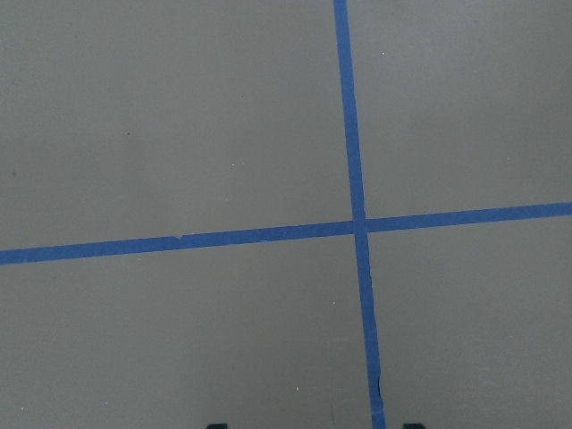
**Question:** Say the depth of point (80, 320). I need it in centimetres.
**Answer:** 30.0 centimetres.

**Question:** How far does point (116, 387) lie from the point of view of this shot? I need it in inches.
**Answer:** 11.8 inches.

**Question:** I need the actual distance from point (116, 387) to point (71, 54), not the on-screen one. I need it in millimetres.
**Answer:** 246 millimetres.

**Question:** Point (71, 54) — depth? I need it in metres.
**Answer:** 0.305 metres.

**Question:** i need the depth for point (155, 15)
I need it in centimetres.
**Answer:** 30.9 centimetres.

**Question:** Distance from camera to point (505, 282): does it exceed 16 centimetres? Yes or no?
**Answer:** Yes.

